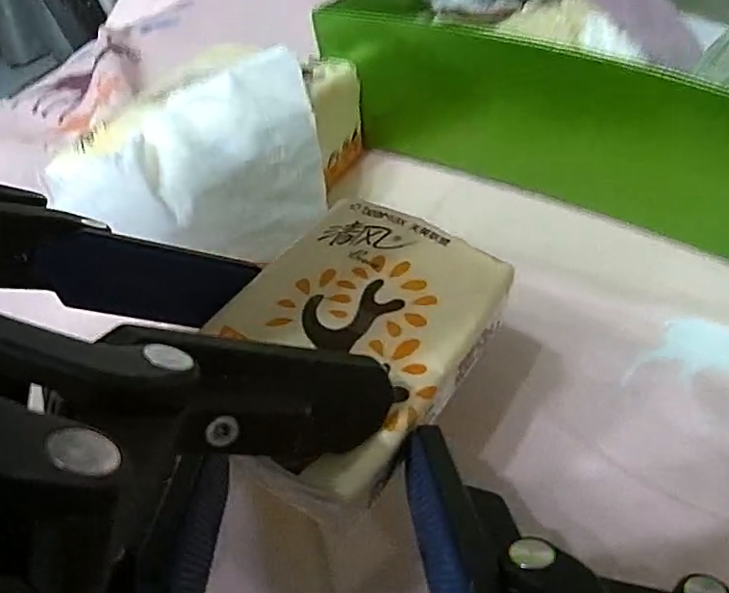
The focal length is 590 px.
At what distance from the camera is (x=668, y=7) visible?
268 mm

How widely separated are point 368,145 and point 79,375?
0.776 feet

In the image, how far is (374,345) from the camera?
12.0cm

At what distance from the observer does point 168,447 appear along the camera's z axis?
67 millimetres

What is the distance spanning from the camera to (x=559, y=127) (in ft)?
0.697

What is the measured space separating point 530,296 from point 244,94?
13.2cm

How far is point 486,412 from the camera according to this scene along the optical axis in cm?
17.0

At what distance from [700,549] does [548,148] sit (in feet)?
0.516

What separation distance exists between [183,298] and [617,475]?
0.125 meters

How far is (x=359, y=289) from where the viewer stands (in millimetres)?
129

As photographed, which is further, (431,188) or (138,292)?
(431,188)

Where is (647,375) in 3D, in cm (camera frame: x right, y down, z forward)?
(9.1, 2.5, 17.2)

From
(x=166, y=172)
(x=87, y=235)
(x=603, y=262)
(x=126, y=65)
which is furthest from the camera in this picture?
(x=126, y=65)

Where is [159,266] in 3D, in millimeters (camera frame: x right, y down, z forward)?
(-46, -7, 128)

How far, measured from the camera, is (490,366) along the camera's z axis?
7.17 inches

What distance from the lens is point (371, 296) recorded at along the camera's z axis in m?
0.128

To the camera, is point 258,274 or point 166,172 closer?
point 258,274

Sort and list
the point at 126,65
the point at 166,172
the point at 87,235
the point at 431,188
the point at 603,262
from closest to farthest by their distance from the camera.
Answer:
the point at 87,235 < the point at 166,172 < the point at 603,262 < the point at 431,188 < the point at 126,65

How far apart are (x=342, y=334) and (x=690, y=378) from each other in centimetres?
12.1

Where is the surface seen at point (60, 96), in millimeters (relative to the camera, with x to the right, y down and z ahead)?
(-224, -149, 379)

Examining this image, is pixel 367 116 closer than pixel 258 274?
No

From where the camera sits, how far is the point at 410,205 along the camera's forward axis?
0.247 meters

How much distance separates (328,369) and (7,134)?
37.2 cm
